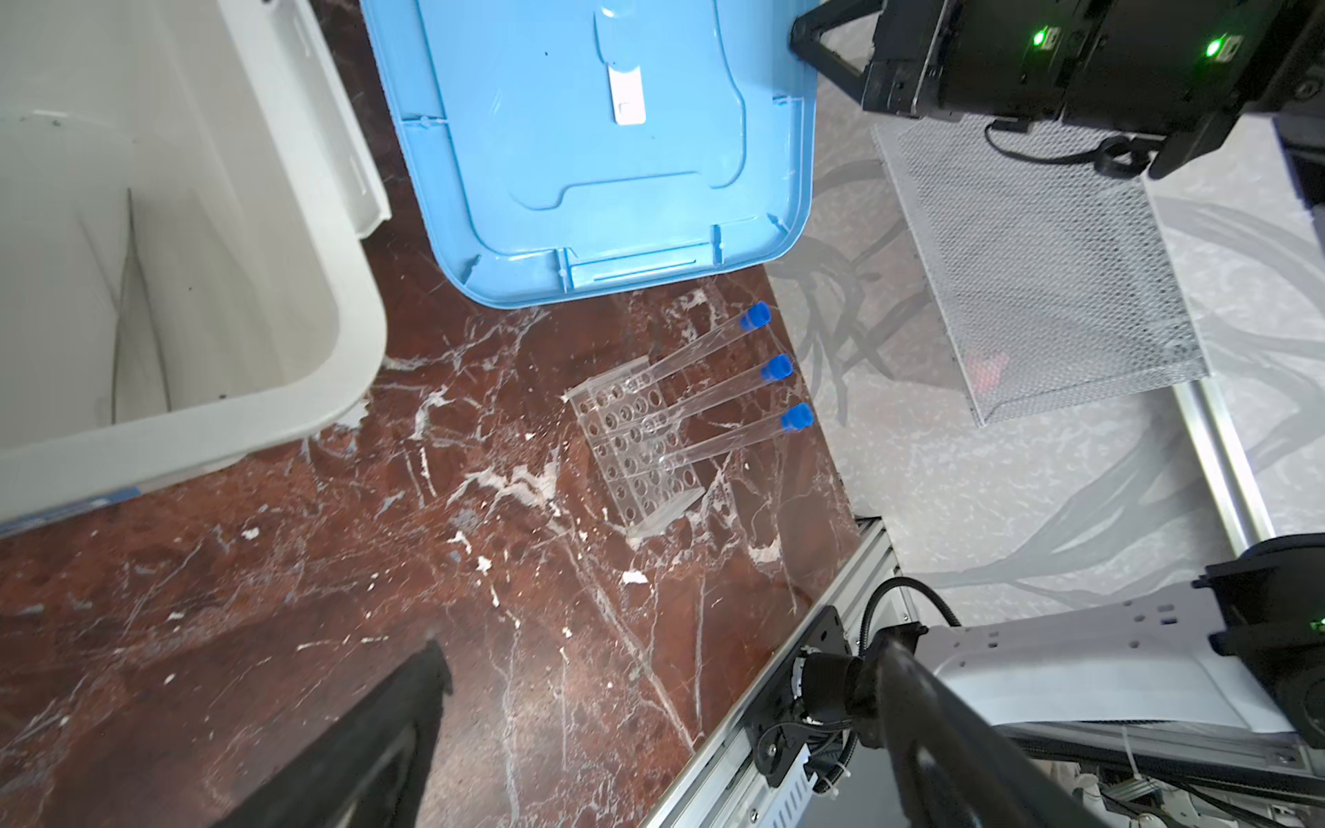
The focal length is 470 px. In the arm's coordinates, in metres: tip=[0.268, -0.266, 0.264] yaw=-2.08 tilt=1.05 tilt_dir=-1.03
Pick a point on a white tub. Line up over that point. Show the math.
White tub: pixel (200, 320)
Going straight down, the gripper lands at: (368, 640)
Gap right in the image ≈ -0.113 m
Gap up in the image ≈ 0.151 m
Image right, in the arm's axes = (cos(yaw), sin(yaw)) = (cos(-2.08), sin(-2.08)) = (-0.487, -0.873)
Image up, in the arm's axes = (-sin(yaw), cos(yaw)) = (0.873, -0.487)
Move = gap right · image right + gap up · image up = -0.113 · (-0.487, -0.873) + 0.151 · (0.873, -0.487) = (0.187, 0.025) m
Goal = tip + move = (0.268, -0.266) + (0.187, 0.025) = (0.455, -0.241) m
Length of the move = √(0.187² + 0.025²) = 0.189 m
Lined up before moving (within 0.02 m)? 0.189 ≥ 0.02, so no
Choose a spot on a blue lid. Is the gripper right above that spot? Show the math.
Blue lid: pixel (604, 130)
Going straight down, the gripper lands at: (368, 640)
Gap right in the image ≈ 0.035 m
Gap up in the image ≈ 0.255 m
Image right, in the arm's axes = (cos(yaw), sin(yaw)) = (cos(-2.08), sin(-2.08)) = (-0.487, -0.873)
Image up, in the arm's axes = (-sin(yaw), cos(yaw)) = (0.873, -0.487)
Move = gap right · image right + gap up · image up = 0.035 · (-0.487, -0.873) + 0.255 · (0.873, -0.487) = (0.206, -0.155) m
Goal = tip + move = (0.268, -0.266) + (0.206, -0.155) = (0.474, -0.421) m
Length of the move = √(0.206² + (-0.155)²) = 0.258 m
Lined up (within 0.02 m)? 0.258 ≥ 0.02, so no
